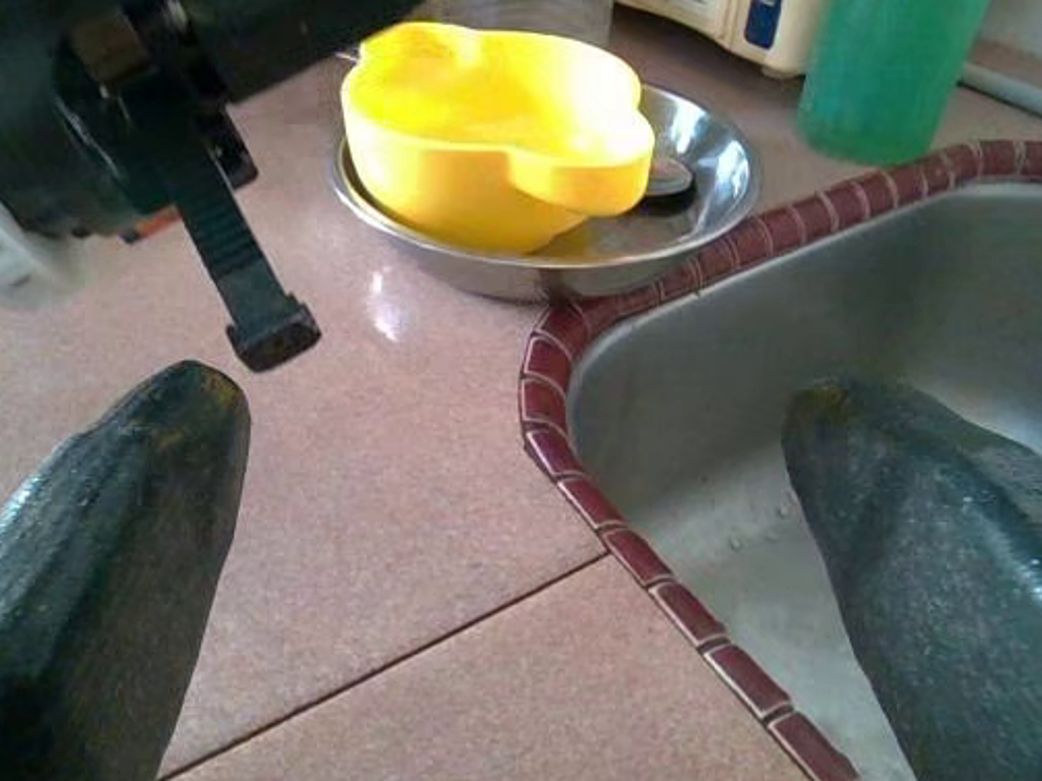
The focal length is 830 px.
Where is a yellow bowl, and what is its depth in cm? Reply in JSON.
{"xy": [506, 175], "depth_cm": 27.3}
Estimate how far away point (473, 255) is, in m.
0.282
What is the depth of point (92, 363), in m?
0.275
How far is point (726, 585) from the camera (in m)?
0.385
